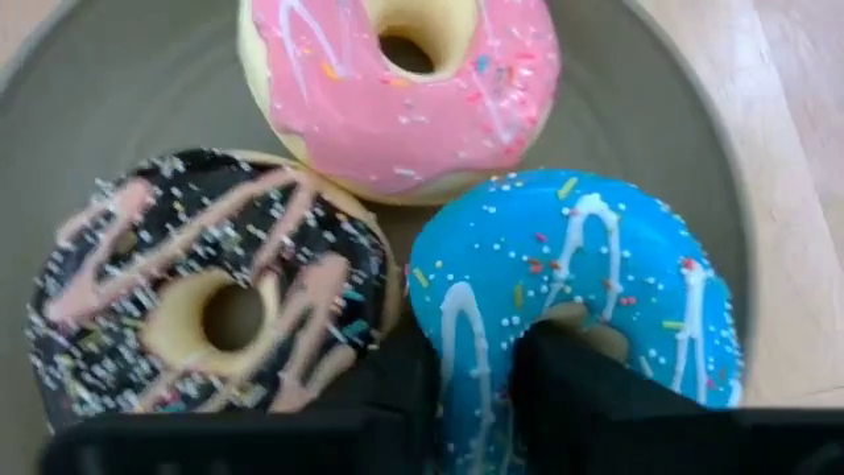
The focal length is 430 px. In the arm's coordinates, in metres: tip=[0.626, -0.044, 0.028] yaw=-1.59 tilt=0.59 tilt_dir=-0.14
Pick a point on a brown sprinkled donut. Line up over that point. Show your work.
Brown sprinkled donut: pixel (215, 219)
Going straight down, the gripper lands at: (464, 316)
Offset right in the picture ≈ -0.055 m
Offset up in the picture ≈ 0.017 m
Picture right, in the arm's axes = (cos(yaw), sin(yaw)) = (cos(-1.59), sin(-1.59)) = (-0.019, -1.000)
Picture up, in the arm's axes = (-sin(yaw), cos(yaw)) = (1.000, -0.019)
Move = offset right × picture right + offset up × picture up = -0.055 × (-0.019, -1.000) + 0.017 × (1.000, -0.019) = (0.018, 0.055) m
Goal = tip + move = (0.626, -0.044) + (0.018, 0.055) = (0.644, 0.011) m
Distance to move = √(0.018² + 0.055²) = 0.058 m
Already lined up (within 0.02 m)? 0.058 ≥ 0.02, so no
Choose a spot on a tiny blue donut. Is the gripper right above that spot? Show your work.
Tiny blue donut: pixel (555, 236)
Going straight down, the gripper lands at: (464, 316)
Offset right in the picture ≈ 0.010 m
Offset up in the picture ≈ 0.011 m
Picture right, in the arm's axes = (cos(yaw), sin(yaw)) = (cos(-1.59), sin(-1.59)) = (-0.019, -1.000)
Picture up, in the arm's axes = (-sin(yaw), cos(yaw)) = (1.000, -0.019)
Move = offset right × picture right + offset up × picture up = 0.010 × (-0.019, -1.000) + 0.011 × (1.000, -0.019) = (0.011, -0.010) m
Goal = tip + move = (0.626, -0.044) + (0.011, -0.010) = (0.637, -0.054) m
Distance to move = √(0.011² + (-0.010)²) = 0.015 m
Lined up (within 0.02 m)? 0.015 < 0.02, so yes
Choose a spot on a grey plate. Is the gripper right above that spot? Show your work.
Grey plate: pixel (124, 93)
Going straight down, the gripper lands at: (464, 316)
Offset right in the picture ≈ -0.088 m
Offset up in the picture ≈ 0.055 m
Picture right, in the arm's axes = (cos(yaw), sin(yaw)) = (cos(-1.59), sin(-1.59)) = (-0.019, -1.000)
Picture up, in the arm's axes = (-sin(yaw), cos(yaw)) = (1.000, -0.019)
Move = offset right × picture right + offset up × picture up = -0.088 × (-0.019, -1.000) + 0.055 × (1.000, -0.019) = (0.057, 0.087) m
Goal = tip + move = (0.626, -0.044) + (0.057, 0.087) = (0.683, 0.043) m
Distance to move = √(0.057² + 0.087²) = 0.104 m
Lined up (within 0.02 m)? 0.104 ≥ 0.02, so no
